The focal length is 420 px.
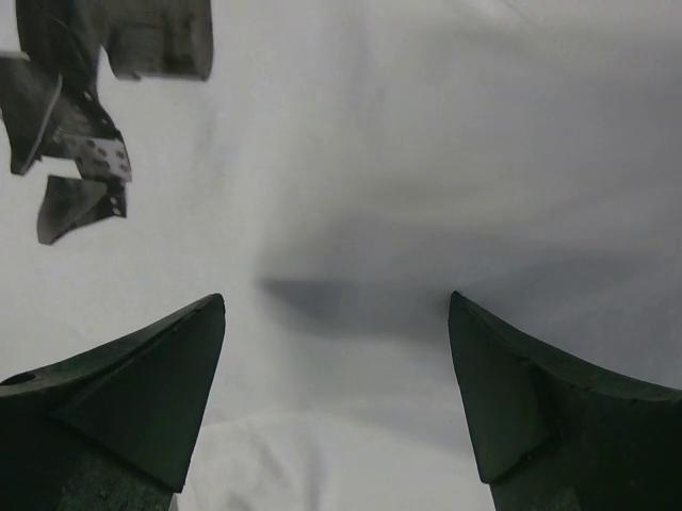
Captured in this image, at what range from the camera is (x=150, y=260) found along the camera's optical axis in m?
0.180

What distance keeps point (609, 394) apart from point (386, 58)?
10.6cm

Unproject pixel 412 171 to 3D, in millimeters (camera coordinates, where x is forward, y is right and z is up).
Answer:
(136, 21, 27)

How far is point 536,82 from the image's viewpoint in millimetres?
118

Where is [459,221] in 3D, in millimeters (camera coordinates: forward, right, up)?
(138, 36, 10)

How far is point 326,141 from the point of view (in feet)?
0.460

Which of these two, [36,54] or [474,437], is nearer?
[474,437]

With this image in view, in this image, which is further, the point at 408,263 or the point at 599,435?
the point at 408,263

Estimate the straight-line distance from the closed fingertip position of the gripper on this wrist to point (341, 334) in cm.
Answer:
2.3

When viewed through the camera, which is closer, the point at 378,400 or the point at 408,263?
the point at 408,263

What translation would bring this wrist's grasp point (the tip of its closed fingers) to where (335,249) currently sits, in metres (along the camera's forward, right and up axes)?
(0.005, 0.000, 0.020)

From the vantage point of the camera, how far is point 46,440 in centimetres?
6.3

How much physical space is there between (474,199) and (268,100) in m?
0.076

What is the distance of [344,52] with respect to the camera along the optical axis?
0.129 metres

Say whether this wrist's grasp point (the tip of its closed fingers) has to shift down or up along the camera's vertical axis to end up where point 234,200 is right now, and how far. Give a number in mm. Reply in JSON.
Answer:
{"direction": "up", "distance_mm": 38}

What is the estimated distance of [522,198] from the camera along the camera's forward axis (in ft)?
0.428

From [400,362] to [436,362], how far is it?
14 mm

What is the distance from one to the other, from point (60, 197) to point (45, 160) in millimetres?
16

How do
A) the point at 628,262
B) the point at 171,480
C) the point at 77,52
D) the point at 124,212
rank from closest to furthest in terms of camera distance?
1. the point at 171,480
2. the point at 628,262
3. the point at 77,52
4. the point at 124,212

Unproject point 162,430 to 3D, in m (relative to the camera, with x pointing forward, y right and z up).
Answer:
(0.100, -0.045, -0.043)

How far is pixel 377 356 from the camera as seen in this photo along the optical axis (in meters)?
0.167

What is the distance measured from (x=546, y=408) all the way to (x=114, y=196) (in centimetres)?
17.3

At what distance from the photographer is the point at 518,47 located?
0.381 feet

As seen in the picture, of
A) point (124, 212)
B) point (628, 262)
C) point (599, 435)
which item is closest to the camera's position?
point (599, 435)

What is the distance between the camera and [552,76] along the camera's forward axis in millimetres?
116

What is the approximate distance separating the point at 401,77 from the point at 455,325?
8.0 cm

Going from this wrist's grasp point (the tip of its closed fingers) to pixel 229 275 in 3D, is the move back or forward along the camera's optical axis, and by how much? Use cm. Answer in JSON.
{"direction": "forward", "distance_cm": 2.2}
